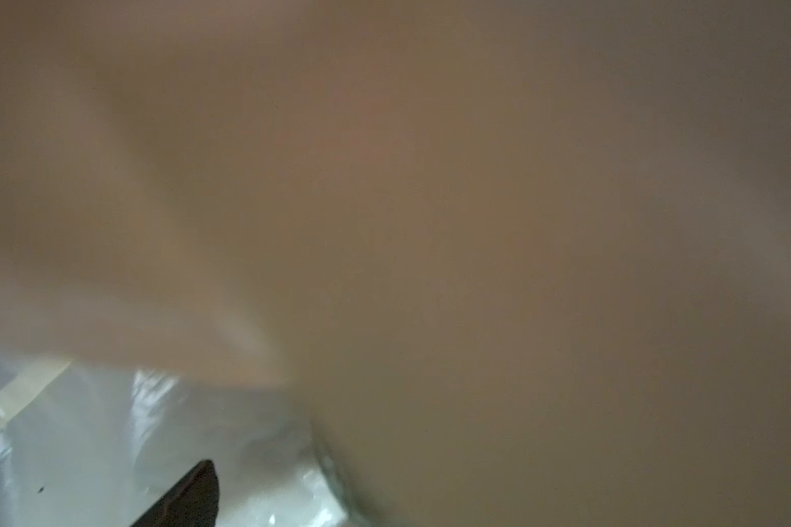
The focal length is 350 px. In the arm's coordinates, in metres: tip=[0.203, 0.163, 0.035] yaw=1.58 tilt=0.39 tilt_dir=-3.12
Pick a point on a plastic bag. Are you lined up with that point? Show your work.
Plastic bag: at (468, 196)
Spot straight below the gripper: (365, 427)
Error right in the picture ≈ 0.037 m
Error up in the picture ≈ 0.075 m
Picture right, in the arm's axes = (cos(yaw), sin(yaw)) = (cos(1.58), sin(1.58)) = (-0.009, 1.000)
Picture up, in the arm's axes = (-sin(yaw), cos(yaw)) = (-1.000, -0.009)
Move = error right * picture right + error up * picture up = 0.037 * (-0.009, 1.000) + 0.075 * (-1.000, -0.009) = (-0.075, 0.036) m
New position = tip + move = (0.203, 0.163) + (-0.075, 0.036) = (0.128, 0.199) m
Distance to move = sqrt((-0.075)^2 + 0.036^2) = 0.083 m
Lined up (within 0.02 m)? 0.083 >= 0.02, so no
